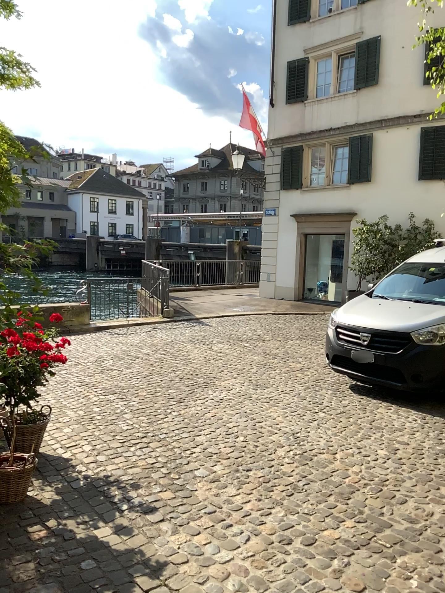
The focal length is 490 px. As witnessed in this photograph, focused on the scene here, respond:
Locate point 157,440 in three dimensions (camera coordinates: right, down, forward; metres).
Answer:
(-0.54, 1.20, 4.08)

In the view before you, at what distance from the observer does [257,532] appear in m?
2.71

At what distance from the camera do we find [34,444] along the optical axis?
10.8ft

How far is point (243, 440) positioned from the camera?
13.5 ft

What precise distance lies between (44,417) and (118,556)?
46.5 inches

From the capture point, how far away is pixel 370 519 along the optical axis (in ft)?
9.48

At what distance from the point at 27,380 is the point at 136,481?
100cm

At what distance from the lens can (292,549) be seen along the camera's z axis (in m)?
2.57

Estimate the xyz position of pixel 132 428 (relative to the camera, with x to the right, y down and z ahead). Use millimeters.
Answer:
(-805, 1180, 4344)

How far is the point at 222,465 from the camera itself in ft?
11.8

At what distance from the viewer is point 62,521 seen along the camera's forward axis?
2.87 metres

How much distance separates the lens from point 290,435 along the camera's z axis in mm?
4219

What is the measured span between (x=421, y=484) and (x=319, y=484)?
70 centimetres

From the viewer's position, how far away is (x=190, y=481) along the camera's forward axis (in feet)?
11.0

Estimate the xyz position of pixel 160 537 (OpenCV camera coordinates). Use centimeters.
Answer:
(-35, 133, 270)
